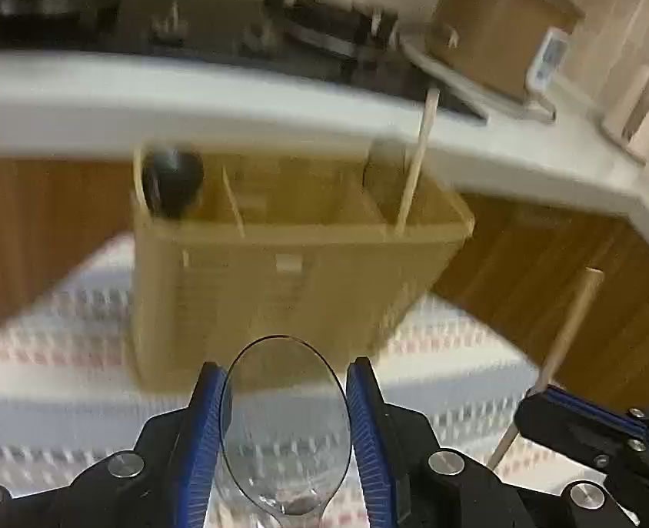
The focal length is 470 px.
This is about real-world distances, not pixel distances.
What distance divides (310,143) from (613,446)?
34.0 cm

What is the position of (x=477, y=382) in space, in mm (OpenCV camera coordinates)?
(132, 101, 383)

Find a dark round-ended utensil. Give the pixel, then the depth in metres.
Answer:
[173,178], 0.234 metres

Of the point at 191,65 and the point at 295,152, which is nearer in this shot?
the point at 295,152

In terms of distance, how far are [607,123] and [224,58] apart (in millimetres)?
1000

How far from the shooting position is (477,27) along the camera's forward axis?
2.368 feet

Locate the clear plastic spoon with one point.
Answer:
(286,428)

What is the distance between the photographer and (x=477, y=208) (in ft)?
1.95

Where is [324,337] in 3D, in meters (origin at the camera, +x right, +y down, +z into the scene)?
(0.000, 0.046, 0.297)

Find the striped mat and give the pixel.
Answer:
[43,428]

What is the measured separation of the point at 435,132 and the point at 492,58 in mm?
377

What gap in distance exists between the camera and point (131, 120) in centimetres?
32.7

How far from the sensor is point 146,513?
2.71 inches

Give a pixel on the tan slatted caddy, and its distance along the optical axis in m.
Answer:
(289,280), 0.236 m

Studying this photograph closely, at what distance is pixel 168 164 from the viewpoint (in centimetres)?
23.0

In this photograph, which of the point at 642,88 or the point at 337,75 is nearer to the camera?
the point at 337,75

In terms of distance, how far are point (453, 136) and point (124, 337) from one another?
0.39 m

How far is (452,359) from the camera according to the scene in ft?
1.29

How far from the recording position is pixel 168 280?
0.21 m

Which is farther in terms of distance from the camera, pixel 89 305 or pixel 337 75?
pixel 337 75

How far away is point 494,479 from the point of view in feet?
0.25
